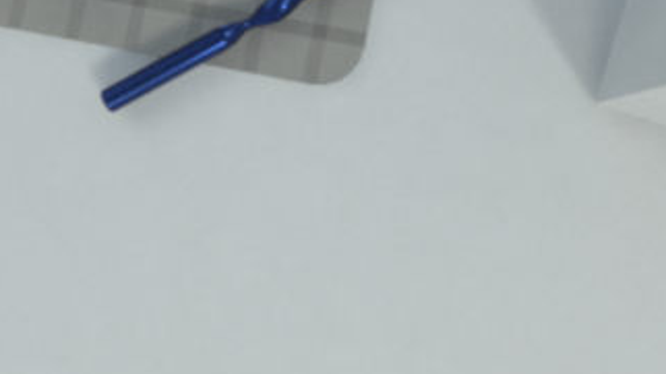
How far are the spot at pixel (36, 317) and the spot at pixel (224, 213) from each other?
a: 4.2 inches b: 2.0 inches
b
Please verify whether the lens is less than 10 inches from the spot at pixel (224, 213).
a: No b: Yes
b
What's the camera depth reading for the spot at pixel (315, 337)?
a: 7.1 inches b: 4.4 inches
a
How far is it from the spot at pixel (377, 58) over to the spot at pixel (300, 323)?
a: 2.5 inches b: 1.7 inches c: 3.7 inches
a
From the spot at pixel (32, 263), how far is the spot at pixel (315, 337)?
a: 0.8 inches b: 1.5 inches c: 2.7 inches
c
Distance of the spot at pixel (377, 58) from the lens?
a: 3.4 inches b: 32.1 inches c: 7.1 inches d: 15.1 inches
c
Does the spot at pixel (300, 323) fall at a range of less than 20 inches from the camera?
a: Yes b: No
a
